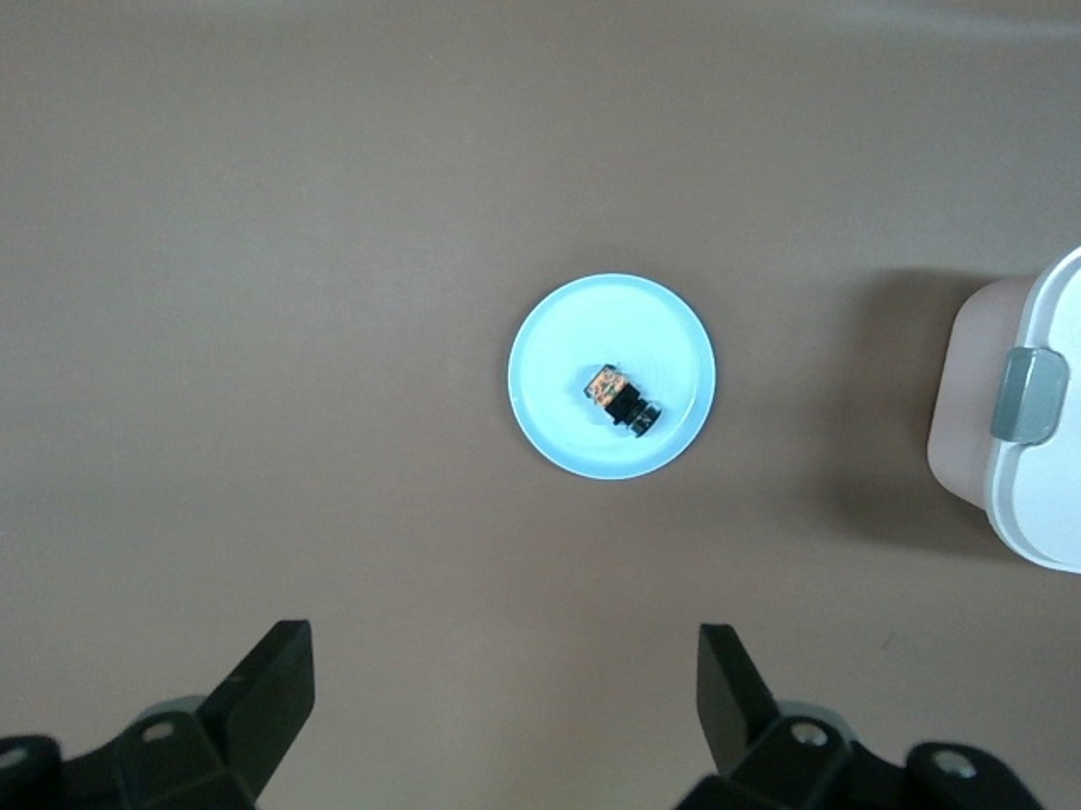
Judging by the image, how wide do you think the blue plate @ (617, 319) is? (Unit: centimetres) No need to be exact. 19 centimetres
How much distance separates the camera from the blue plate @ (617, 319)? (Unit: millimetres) It's about 594 millimetres away.
